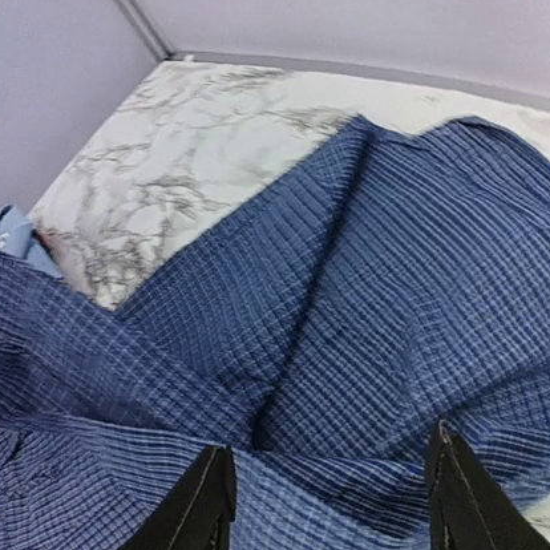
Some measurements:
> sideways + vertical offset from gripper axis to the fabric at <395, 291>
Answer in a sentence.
The gripper should go 52mm right and 73mm down.
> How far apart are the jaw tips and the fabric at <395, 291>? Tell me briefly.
Close to 205mm.
